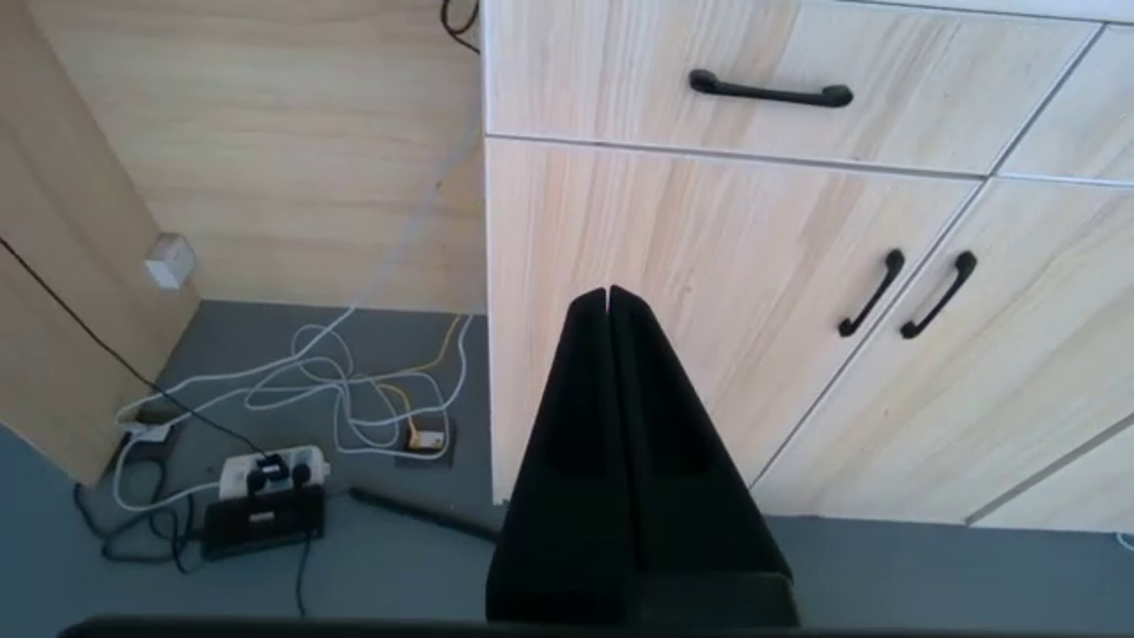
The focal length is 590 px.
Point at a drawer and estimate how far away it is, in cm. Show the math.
Pixel: (950, 73)
Endpoints: (486, 53), (1043, 99)
Apparent span = √((1043 - 486)² + (99 - 53)²) = 559 px
Real span ≈ 41.4 cm
Distance = focal length · real span / apparent span = 590 · 41.4 / 559 = 43.7 cm
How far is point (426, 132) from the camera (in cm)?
99.6
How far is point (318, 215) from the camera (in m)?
1.136
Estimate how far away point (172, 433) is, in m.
1.131
